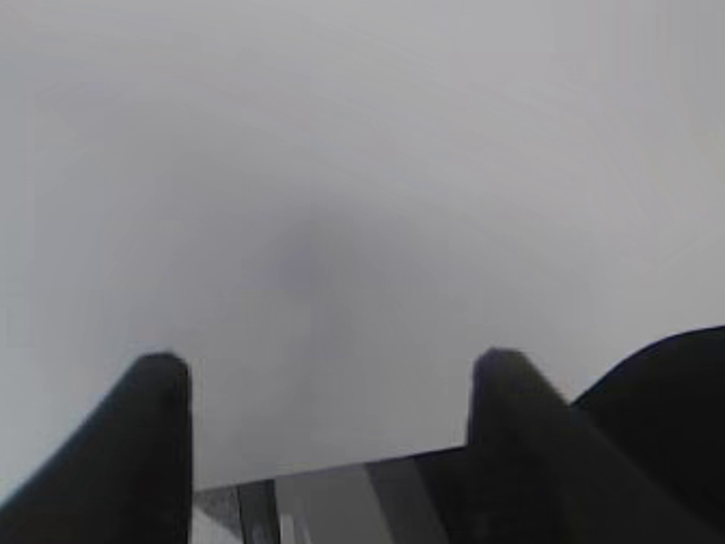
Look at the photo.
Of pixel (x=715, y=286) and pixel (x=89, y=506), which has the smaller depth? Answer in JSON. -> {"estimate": "pixel (x=89, y=506)"}
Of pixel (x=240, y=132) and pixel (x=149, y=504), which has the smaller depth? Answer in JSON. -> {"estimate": "pixel (x=149, y=504)"}
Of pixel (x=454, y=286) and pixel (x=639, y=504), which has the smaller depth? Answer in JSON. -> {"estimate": "pixel (x=639, y=504)"}
